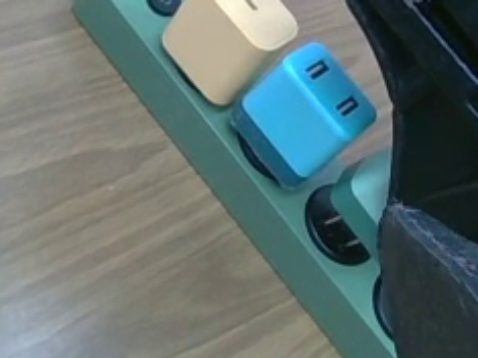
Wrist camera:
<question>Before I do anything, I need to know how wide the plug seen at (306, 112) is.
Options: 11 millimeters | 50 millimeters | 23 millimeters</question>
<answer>50 millimeters</answer>
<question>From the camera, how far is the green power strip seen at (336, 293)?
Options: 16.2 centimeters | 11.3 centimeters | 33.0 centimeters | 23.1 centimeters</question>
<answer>33.0 centimeters</answer>
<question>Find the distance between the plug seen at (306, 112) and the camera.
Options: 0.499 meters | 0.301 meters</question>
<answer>0.301 meters</answer>
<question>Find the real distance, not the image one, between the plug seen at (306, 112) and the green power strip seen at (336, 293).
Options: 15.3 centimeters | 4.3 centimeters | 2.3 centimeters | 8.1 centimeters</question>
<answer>8.1 centimeters</answer>
